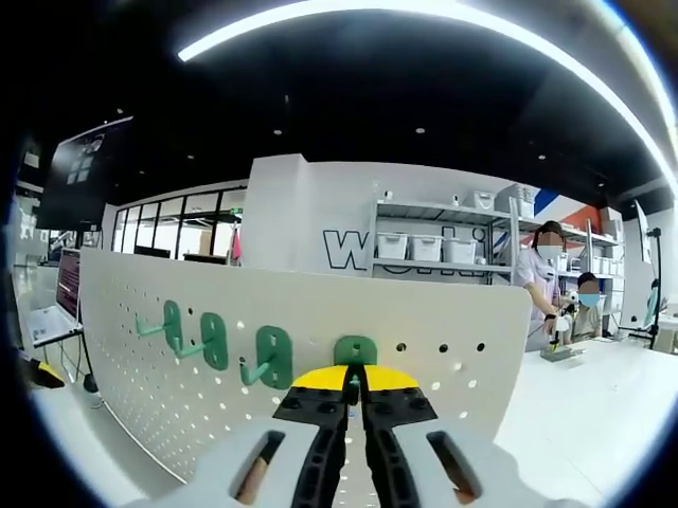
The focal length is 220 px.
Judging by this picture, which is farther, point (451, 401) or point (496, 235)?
point (496, 235)

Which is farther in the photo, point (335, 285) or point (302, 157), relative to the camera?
point (302, 157)

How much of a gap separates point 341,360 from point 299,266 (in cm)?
262.0

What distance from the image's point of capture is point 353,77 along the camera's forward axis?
1.546 meters

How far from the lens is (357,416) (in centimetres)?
12.1

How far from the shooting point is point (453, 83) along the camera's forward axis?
4.595 feet

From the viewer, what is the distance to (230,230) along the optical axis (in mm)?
3480

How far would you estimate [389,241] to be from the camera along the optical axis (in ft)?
6.781

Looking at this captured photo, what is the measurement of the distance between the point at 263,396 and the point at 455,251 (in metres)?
2.173

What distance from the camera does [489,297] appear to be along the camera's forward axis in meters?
0.116

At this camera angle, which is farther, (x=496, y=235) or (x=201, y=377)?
(x=496, y=235)

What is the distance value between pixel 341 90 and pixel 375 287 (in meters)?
2.290

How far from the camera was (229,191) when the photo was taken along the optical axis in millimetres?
3453

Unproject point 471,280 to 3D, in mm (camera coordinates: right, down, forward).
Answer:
(1425, 252, 2363)

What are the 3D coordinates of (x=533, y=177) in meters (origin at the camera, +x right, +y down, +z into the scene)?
(2.739, -1.238, 2.363)

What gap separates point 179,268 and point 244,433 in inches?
5.82

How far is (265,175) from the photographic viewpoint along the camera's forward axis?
2.691 metres

